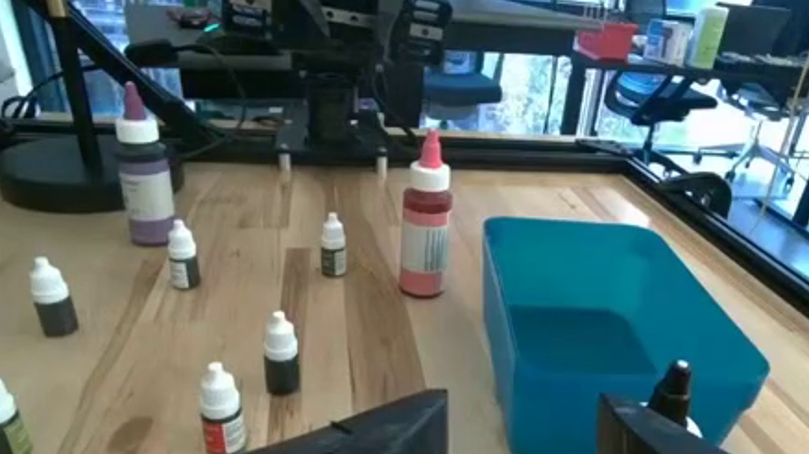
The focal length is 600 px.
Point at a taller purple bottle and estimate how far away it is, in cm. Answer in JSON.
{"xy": [143, 157], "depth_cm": 44.1}
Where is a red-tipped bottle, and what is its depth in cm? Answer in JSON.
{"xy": [427, 194], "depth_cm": 40.6}
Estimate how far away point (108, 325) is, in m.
0.374
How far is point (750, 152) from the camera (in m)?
3.515
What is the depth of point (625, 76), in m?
3.295
